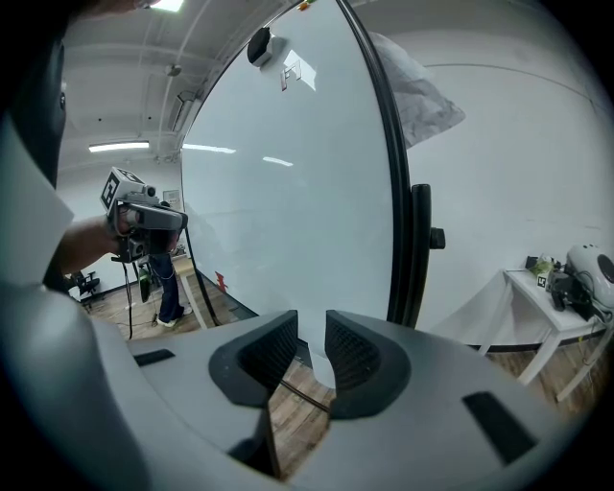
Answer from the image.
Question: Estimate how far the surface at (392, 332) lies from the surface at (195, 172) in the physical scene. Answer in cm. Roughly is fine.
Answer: 87 centimetres

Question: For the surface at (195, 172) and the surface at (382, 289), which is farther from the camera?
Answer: the surface at (195, 172)

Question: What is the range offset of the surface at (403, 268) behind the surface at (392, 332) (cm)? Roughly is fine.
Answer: 8 centimetres

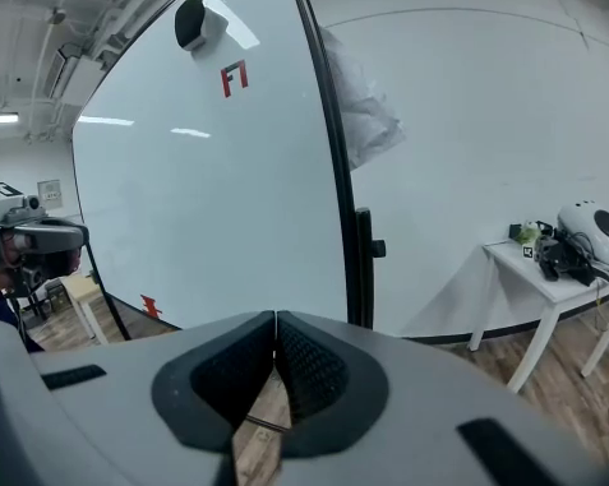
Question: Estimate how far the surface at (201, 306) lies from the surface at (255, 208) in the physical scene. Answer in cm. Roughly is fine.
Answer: 31 centimetres

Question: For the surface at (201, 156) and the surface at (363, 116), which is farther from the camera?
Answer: the surface at (201, 156)

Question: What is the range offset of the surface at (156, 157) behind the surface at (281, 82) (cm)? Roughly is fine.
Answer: 10 centimetres

